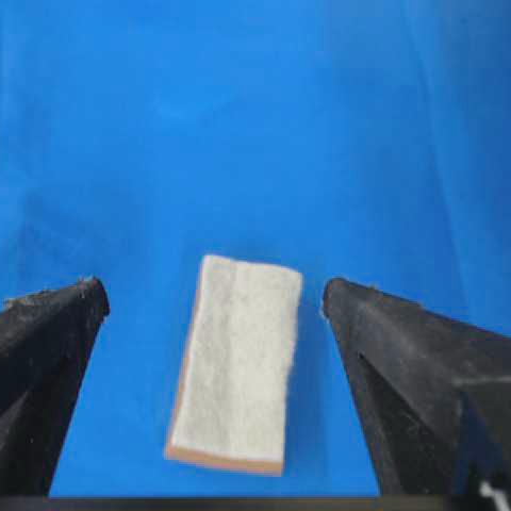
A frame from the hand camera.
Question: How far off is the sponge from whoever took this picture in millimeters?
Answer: 355 millimetres.

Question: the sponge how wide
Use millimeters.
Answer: 55 millimetres.

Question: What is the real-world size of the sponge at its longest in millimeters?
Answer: 110 millimetres.

